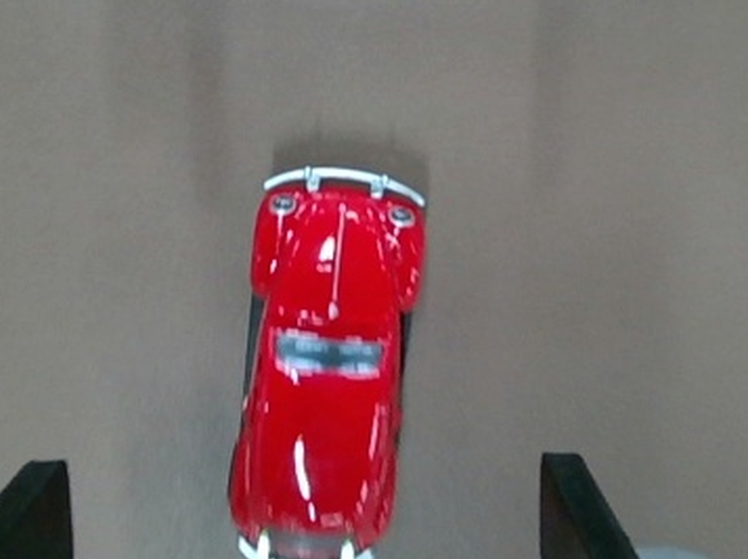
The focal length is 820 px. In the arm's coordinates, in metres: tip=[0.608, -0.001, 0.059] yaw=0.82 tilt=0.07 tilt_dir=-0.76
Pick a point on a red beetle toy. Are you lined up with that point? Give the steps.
Red beetle toy: pixel (323, 371)
Where the gripper would land: (318, 396)
Gap right in the picture ~ 0.002 m
Gap up in the picture ~ 0.006 m
Picture right, in the arm's axes = (cos(yaw), sin(yaw)) = (cos(0.82), sin(0.82)) = (0.682, 0.731)
Picture up, in the arm's axes = (-sin(yaw), cos(yaw)) = (-0.731, 0.682)
Move = gap right * picture right + gap up * picture up = 0.002 * (0.682, 0.731) + 0.006 * (-0.731, 0.682) = (-0.003, 0.006) m
New position = tip + move = (0.608, -0.001) + (-0.003, 0.006) = (0.605, 0.005) m
Length of the move = sqrt((-0.003)**2 + 0.006**2) = 0.007 m
Lined up (within 0.02 m)? 0.007 < 0.02, so yes
